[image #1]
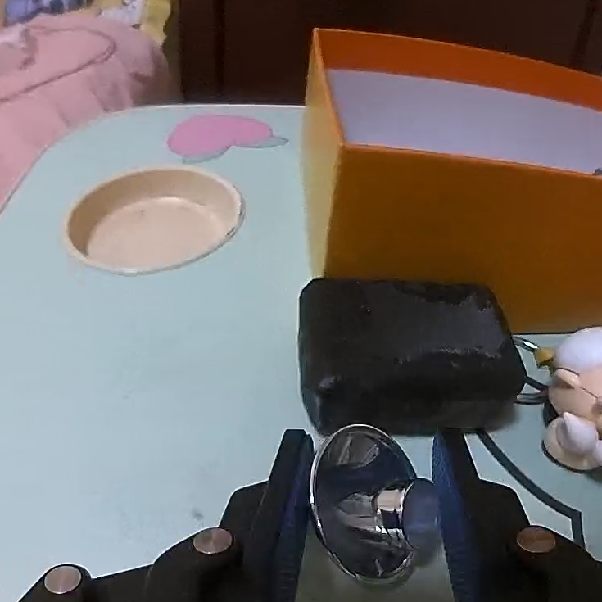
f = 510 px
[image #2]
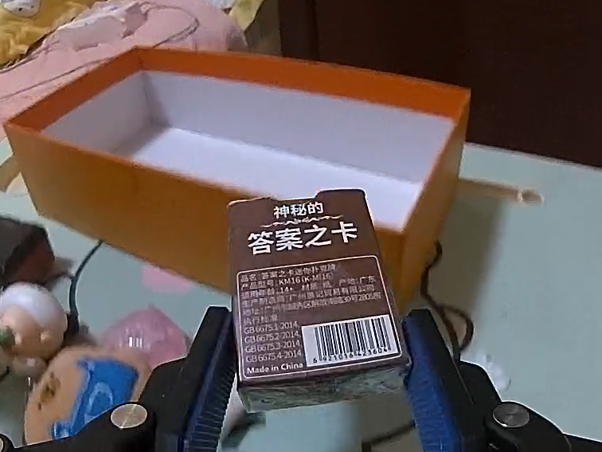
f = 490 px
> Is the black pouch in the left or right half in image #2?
left
